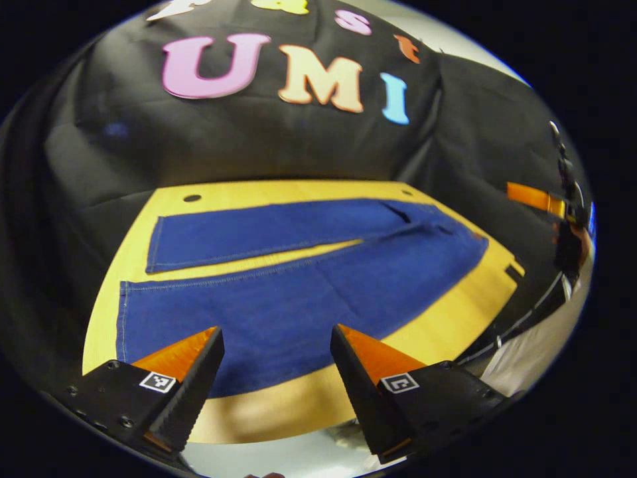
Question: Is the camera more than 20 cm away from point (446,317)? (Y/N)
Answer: Y

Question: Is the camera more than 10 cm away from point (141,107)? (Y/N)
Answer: Y

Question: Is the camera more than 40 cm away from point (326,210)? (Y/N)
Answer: Y

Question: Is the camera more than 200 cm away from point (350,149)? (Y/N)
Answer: N

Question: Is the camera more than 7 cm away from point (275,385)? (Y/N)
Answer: Y

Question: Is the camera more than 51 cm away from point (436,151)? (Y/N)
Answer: Y

